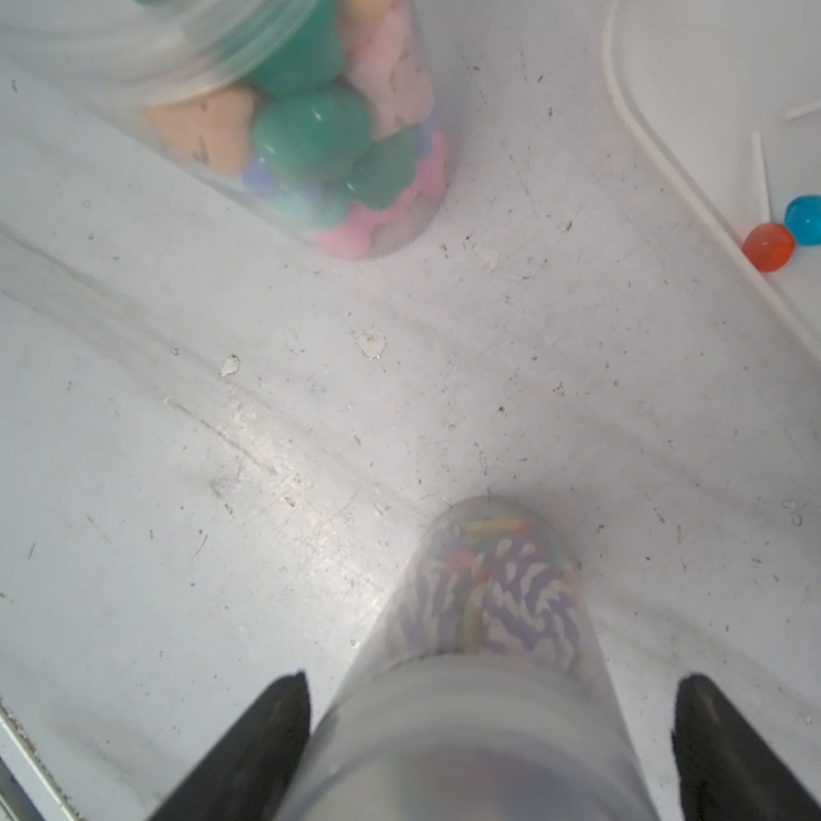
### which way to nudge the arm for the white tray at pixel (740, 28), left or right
Right

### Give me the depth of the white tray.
0.173 m

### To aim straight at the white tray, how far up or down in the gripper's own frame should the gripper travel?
0.105 m up

